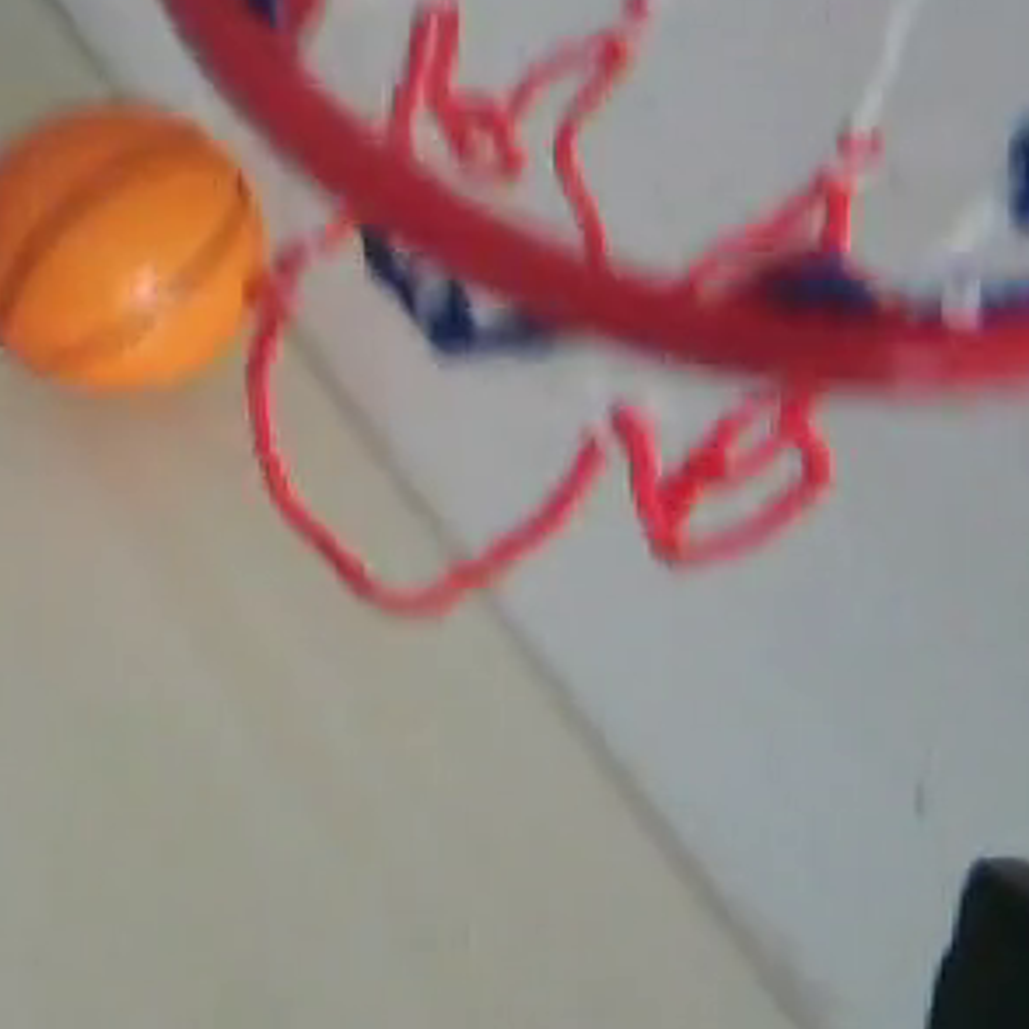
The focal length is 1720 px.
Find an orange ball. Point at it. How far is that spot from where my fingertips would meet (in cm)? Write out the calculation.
Where the fingertips would meet: pixel (256, 976), depth ≈ 12.0 cm
Orange ball: pixel (117, 222), depth ≈ 32.3 cm
Ahead = object depth - fingertip depth = 32.3 - 12.0 = 20.3 cm
Right of the fingertips ≈ -2.7 cm
Down from the fingertips ≈ -8.7 cm
Total distance = √(ahead² + right² + down²) = √(20.3² + (-2.7)² + (-8.7)²) = 22.3 cm
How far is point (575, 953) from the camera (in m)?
0.315
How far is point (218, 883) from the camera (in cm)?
30.9
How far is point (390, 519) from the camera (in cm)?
35.7
